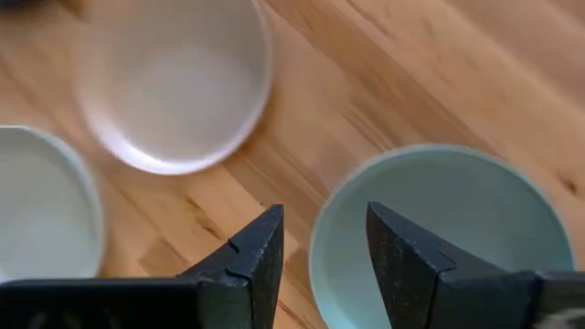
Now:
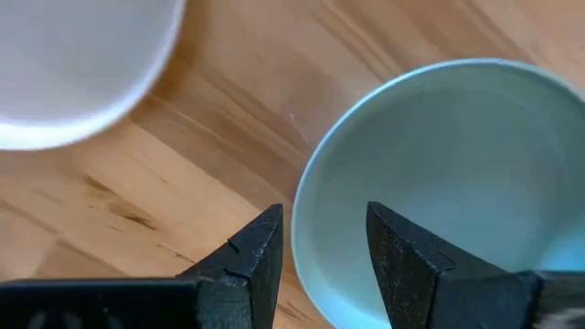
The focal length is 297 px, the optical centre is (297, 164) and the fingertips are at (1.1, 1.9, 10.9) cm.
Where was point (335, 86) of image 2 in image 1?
[353, 157]
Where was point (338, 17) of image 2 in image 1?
[358, 115]
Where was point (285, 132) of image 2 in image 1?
[316, 184]
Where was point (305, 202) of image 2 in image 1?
[323, 232]
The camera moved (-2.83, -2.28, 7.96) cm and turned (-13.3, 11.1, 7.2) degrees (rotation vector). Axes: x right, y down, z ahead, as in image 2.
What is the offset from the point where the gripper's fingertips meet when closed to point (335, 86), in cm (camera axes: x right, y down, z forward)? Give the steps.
Match in image 1: (353, 157)
Lens distortion: small
Corrected for the turn = (353, 157) rotated by (13.3, -11.1, -7.2) degrees = (290, 84)
Shift in x = 290 - 335 = -45 px
Pixels from centre = 290 - 297 = -7 px
Depth = (focal length * move right - pixels from centre * move ahead) / shift = (297 * (-2.83) - (-7) * 7.96) / (-45) = (-840.51 - (-55.72)) / (-45) = -784.79 / (-45) = 17.4 cm
Right of the camera = (x - centre x) * depth / focal length = (335 - 297) * 17.4 / 297 = 2.2 cm
Down from the camera = (y - centre y) * depth / focal length = (86 - 164) * 17.4 / 297 = -4.6 cm
Offset = (right, down, depth) - fingertips = (2.2, -4.6, 17.4) - (1.1, 1.9, 10.9) = (1.1, -6.5, 6.5) cm
Is that point where the fingertips would close? no
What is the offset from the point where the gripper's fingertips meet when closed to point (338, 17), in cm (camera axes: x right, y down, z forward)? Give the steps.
Match in image 1: (358, 115)
Lens distortion: small
Corrected for the turn = (358, 115) rotated by (13.3, -11.1, -7.2) degrees = (290, 37)
Shift in x = 290 - 338 = -48 px
Pixels from centre = 290 - 297 = -7 px
Depth = (focal length * move right - pixels from centre * move ahead) / shift = (297 * (-2.83) - (-7) * 7.96) / (-48) = (-840.51 - (-55.72)) / (-48) = -784.79 / (-48) = 16.3 cm
Right of the camera = (x - centre x) * depth / focal length = (338 - 297) * 16.3 / 297 = 2.3 cm
Down from the camera = (y - centre y) * depth / focal length = (17 - 164) * 16.3 / 297 = -8.1 cm
Offset = (right, down, depth) - fingertips = (2.3, -8.1, 16.3) - (1.1, 1.9, 10.9) = (1.2, -10.0, 5.4) cm
Is that point where the fingertips would close? no
